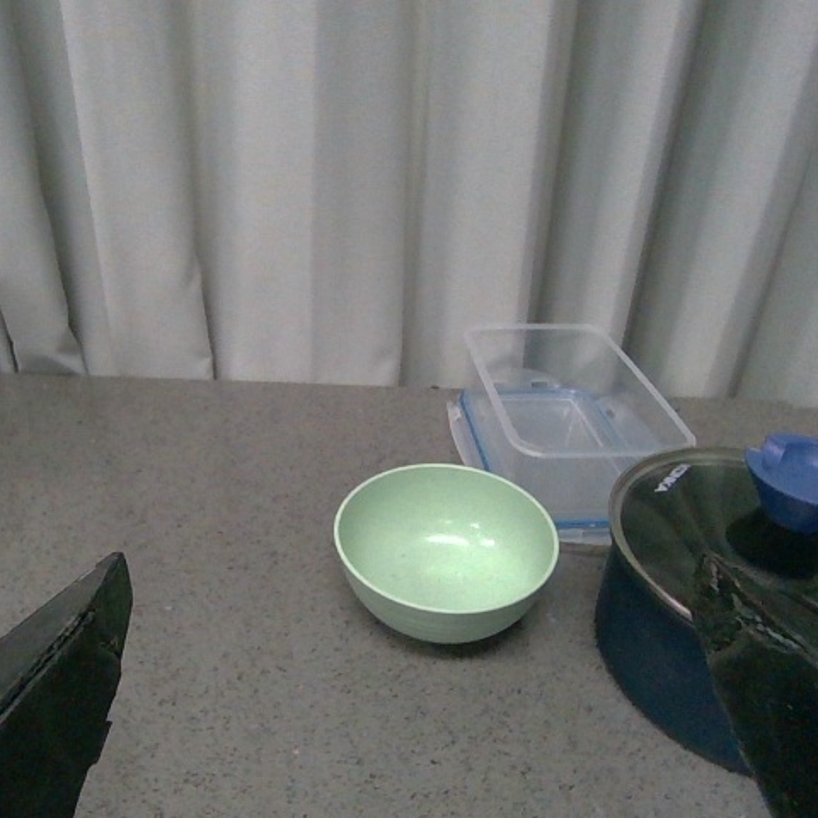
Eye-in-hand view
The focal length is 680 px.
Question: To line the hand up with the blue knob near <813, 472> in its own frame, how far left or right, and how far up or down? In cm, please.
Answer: Right: 22.6 centimeters, down: 12.1 centimeters

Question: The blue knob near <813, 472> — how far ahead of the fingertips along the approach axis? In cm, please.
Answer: Roughly 20.1 centimeters

